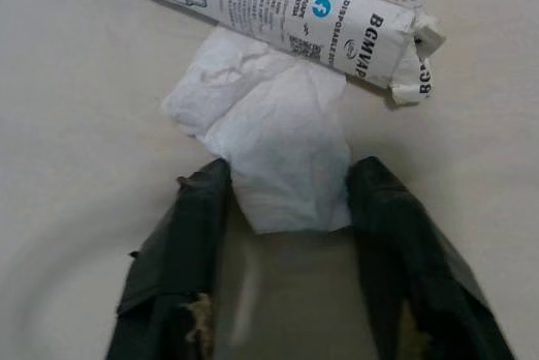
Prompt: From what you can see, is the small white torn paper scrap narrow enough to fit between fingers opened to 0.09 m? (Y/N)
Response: Y

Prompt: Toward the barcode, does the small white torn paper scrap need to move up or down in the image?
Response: up

